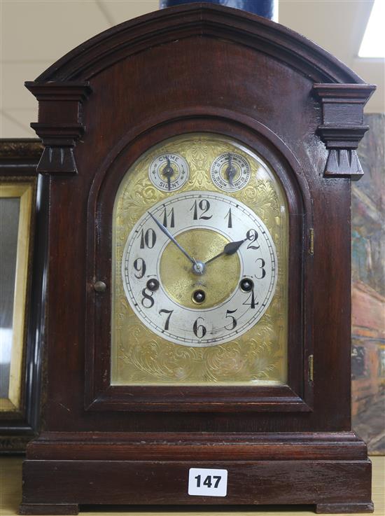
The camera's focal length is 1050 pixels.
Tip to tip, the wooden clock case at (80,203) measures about 42.9cm.
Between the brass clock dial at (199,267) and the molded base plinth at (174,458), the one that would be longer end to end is the molded base plinth.
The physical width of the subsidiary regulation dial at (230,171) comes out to 3.5cm.
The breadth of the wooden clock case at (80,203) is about 26.3cm.
